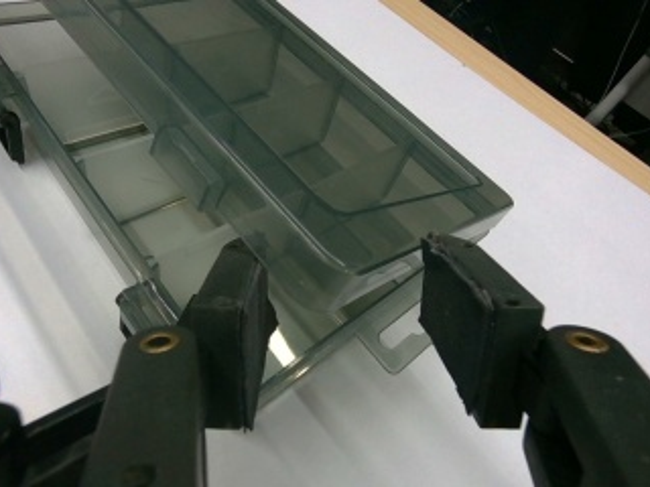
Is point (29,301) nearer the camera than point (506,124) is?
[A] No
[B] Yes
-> B
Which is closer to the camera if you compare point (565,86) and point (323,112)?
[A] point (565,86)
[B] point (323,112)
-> B
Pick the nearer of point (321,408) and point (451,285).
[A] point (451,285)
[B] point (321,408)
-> A
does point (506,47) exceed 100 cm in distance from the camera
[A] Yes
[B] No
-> A
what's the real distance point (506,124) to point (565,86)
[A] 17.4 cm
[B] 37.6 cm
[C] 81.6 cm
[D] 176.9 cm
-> D
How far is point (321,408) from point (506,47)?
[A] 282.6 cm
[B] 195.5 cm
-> B
